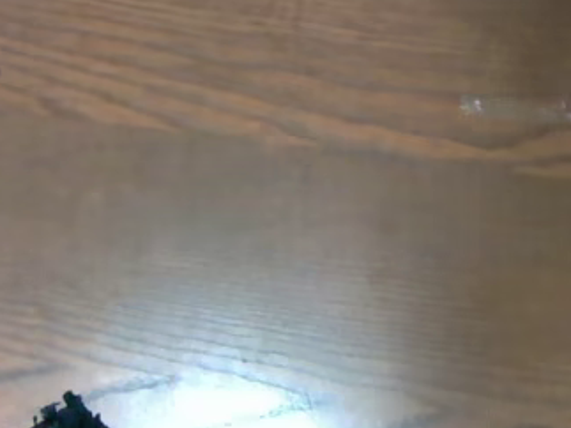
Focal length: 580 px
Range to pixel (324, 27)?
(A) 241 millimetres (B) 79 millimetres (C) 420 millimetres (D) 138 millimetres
C
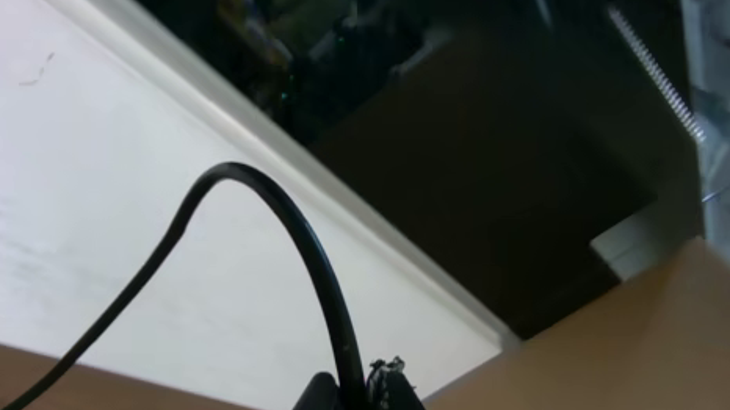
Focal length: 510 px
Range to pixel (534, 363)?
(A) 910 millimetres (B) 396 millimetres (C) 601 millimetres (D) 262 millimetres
A
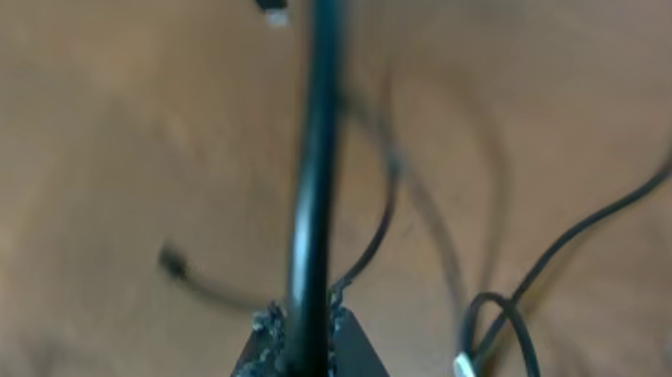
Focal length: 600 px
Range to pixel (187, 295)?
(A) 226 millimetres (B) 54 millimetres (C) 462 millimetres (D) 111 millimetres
C
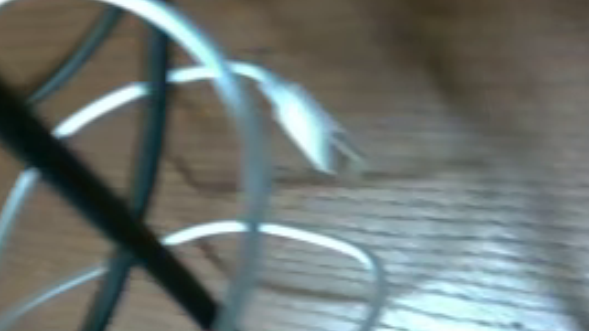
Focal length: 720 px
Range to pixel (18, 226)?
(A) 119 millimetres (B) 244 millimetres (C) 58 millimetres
B
